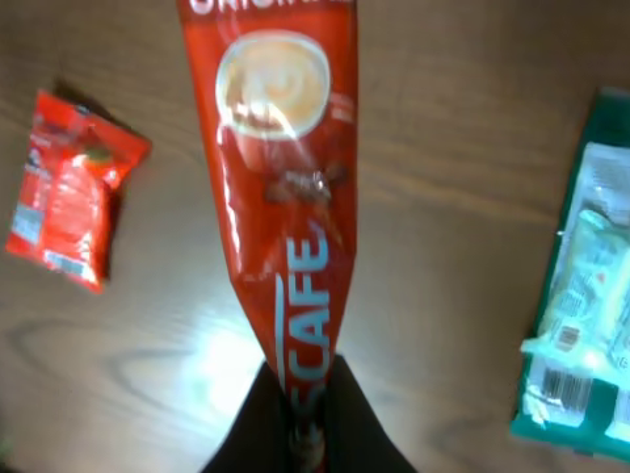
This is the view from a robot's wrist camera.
Comparing pixel <538, 40> and the red coffee sachet located at <274, 197>, the smaller distance from the camera belongs to the red coffee sachet located at <274, 197>.
Of the two, pixel <536, 326> and pixel <318, 375>, the farther is pixel <536, 326>.
Out of pixel <586, 30> and pixel <55, 361>, the one further from the camera is pixel <55, 361>.
Between pixel <319, 124> and pixel <529, 319>, the object deeper in the scene is pixel <529, 319>.
